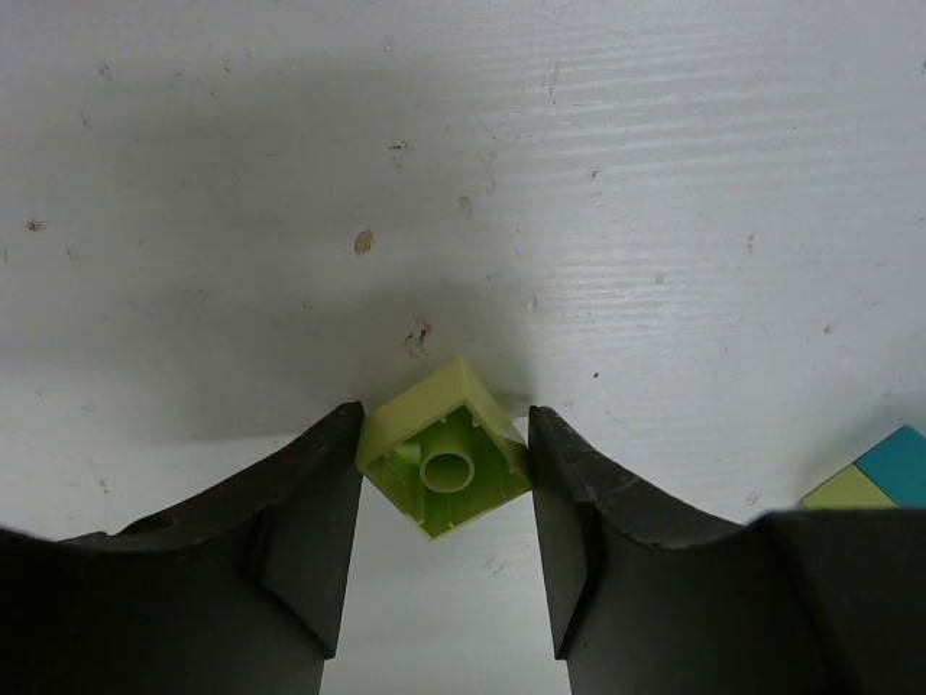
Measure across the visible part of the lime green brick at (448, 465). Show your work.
Actual span ≈ 3.6 cm
Opposite edges: (403, 394), (480, 515)
Apparent span = √((480 - 403)² + (515 - 394)²) = 143 px
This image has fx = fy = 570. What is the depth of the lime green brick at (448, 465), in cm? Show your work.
Distance = focal length × actual span / apparent span = 570 × 3.6 / 143 = 14.3 cm
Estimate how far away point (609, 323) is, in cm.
14.5
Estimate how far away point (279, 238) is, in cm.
12.8
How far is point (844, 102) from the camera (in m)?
0.124
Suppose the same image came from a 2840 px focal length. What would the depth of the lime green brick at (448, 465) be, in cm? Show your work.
Distance = focal length × actual span / apparent span = 2840 × 3.6 / 143 = 71.5 cm
